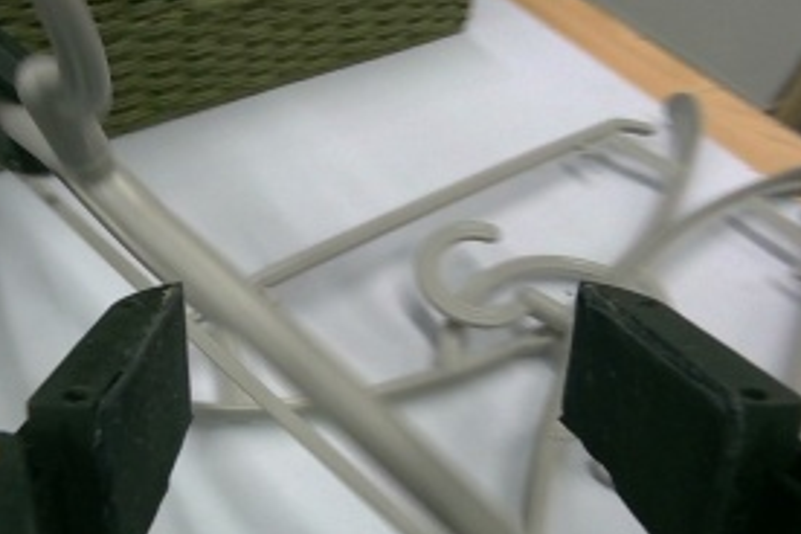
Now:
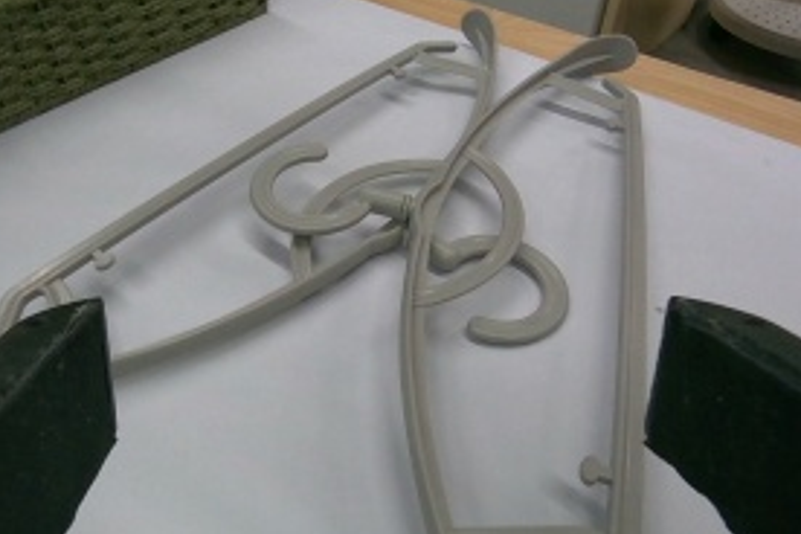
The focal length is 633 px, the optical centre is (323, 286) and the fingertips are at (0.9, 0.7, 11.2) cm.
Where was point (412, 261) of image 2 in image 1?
[558, 373]
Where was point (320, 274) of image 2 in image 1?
[465, 368]
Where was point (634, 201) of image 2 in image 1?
out of view
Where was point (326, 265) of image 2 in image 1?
[473, 360]
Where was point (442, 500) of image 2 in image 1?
out of view
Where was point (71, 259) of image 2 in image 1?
[240, 294]
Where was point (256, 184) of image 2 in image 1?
[424, 255]
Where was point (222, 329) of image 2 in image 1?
[363, 400]
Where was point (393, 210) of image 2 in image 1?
[550, 319]
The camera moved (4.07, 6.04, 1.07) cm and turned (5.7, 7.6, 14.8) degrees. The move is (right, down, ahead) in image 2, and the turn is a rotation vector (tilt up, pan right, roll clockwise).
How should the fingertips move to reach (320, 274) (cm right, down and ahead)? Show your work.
Match in image 1: (465, 368)
Lens distortion: small
With the camera's turn undone = (465, 368) rotated by (-5.7, -7.6, -14.8) degrees = (405, 402)
Shift in y = 402 - 274 = 128 px
Pixels from centre = 402 - 286 = 116 px
Depth = (focal length × move down - pixels from centre × move ahead) / shift = (633 × 6.04 - 116 × 1.07) / 128 = (3823.32 - 124.12) / 128 = 3699.2 / 128 = 28.9 cm
Right of the camera = (x - centre x) × depth / focal length = (320 - 323) × 28.9 / 633 = -0.1 cm
Down from the camera = (y - centre y) × depth / focal length = (274 - 286) × 28.9 / 633 = -0.5 cm
Offset = (right, down, depth) - fingertips = (-0.1, -0.5, 28.9) - (0.9, 0.7, 11.2) = (-1.0, -1.2, 17.7) cm
Between the fingers? no
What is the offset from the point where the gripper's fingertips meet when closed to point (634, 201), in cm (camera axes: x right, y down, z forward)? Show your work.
Match in image 1: out of view, so can't triangulate
Estimated depth ≈ 31.6 cm
Right of the camera = (x - centre x) × depth / focal length = (634 - 323) × 31.6 / 633 = 15.5 cm
Down from the camera = (y - centre y) × depth / focal length = (201 - 286) × 31.6 / 633 = -4.2 cm
Offset = (right, down, depth) - fingertips = (15.5, -4.2, 31.6) - (0.9, 0.7, 11.2) = (14.6, -4.9, 20.4) cm
Between the fingers? no
